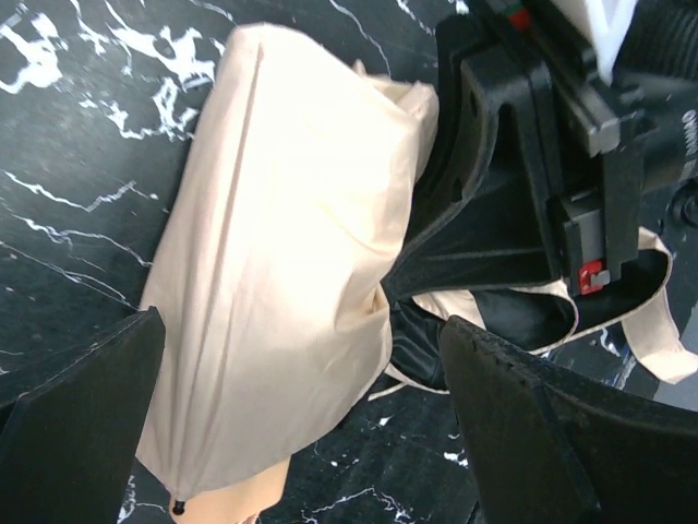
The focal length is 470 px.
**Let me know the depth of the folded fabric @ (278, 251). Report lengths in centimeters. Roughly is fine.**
14

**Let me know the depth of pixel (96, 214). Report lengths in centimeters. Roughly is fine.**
17

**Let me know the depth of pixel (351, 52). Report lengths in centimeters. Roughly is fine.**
22

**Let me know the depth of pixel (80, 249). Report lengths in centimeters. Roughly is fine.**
17

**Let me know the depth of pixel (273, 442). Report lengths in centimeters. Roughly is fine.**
15

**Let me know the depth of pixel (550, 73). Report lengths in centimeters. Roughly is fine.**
13

